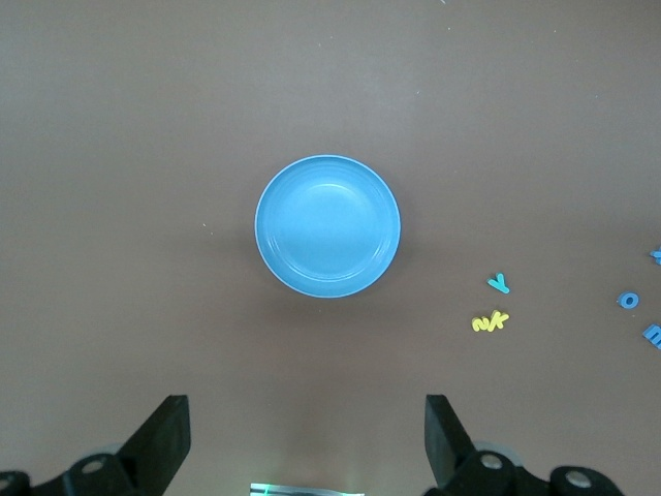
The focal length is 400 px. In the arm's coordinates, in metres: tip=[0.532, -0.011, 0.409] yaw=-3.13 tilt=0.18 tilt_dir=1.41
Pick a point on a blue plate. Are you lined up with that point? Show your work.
Blue plate: at (326, 224)
Spot straight below the gripper: (335, 219)
Error right in the picture ≈ -0.012 m
Error up in the picture ≈ -0.007 m
Picture right, in the arm's axes = (cos(yaw), sin(yaw)) = (cos(-3.13), sin(-3.13)) = (-1.000, -0.012)
Picture up, in the arm's axes = (-sin(yaw), cos(yaw)) = (0.012, -1.000)
Move = error right · picture right + error up · picture up = -0.012 · (-1.000, -0.012) + (-0.007) · (0.012, -1.000) = (0.012, 0.007) m
Goal = tip + move = (0.532, -0.011) + (0.012, 0.007) = (0.544, -0.004) m
Length of the move = √(0.012² + 0.007²) = 0.014 m
Lined up (within 0.02 m)? 0.014 < 0.02, so yes
